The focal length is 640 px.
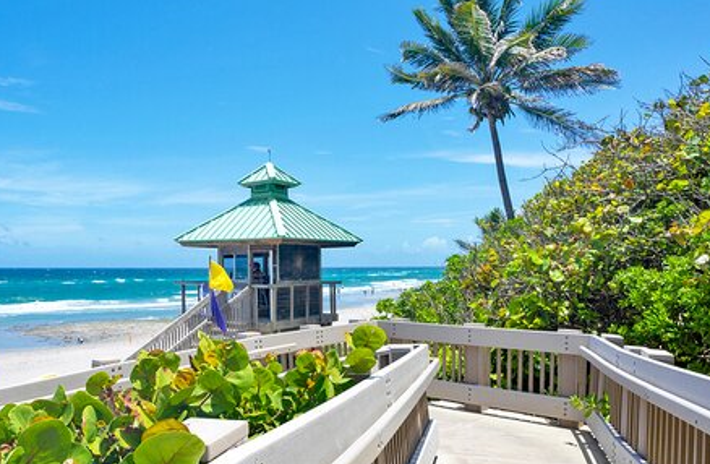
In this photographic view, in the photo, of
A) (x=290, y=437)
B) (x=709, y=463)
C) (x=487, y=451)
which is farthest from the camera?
(x=487, y=451)

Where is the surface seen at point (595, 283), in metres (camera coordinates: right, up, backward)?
(2.22, -0.48, -6.46)

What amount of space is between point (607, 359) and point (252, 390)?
3.50 meters

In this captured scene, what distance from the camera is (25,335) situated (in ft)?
96.9

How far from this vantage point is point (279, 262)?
15681mm

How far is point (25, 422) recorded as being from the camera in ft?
5.14

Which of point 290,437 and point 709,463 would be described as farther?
point 709,463

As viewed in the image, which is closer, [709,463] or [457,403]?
[709,463]

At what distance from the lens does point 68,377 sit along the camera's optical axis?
9.46ft

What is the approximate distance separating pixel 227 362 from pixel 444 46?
72.8 feet

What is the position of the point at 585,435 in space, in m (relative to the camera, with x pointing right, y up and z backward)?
(1.87, -1.68, -5.69)

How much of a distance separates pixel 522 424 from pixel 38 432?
17.9ft

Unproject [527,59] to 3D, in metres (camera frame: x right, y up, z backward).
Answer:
(5.39, 5.52, -21.37)

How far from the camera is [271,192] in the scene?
17.0 meters

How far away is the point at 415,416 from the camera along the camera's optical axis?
4.29 m

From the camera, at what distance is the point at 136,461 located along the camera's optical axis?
1.21 metres

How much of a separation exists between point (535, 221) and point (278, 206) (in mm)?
8156

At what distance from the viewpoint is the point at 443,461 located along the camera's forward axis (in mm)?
4871

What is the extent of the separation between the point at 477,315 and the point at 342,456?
5405 mm

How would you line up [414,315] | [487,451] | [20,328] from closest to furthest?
[487,451] → [414,315] → [20,328]

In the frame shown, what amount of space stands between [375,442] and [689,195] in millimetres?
5103

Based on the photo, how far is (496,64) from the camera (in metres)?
22.0

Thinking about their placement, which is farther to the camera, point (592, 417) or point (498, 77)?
point (498, 77)
